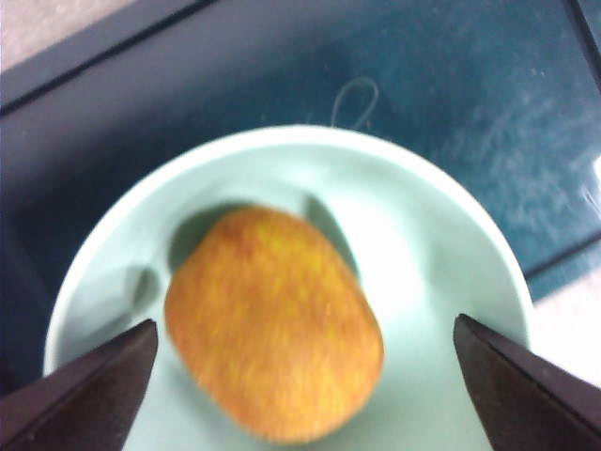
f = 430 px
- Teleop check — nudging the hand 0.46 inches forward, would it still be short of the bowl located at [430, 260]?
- Yes
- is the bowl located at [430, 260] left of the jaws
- No
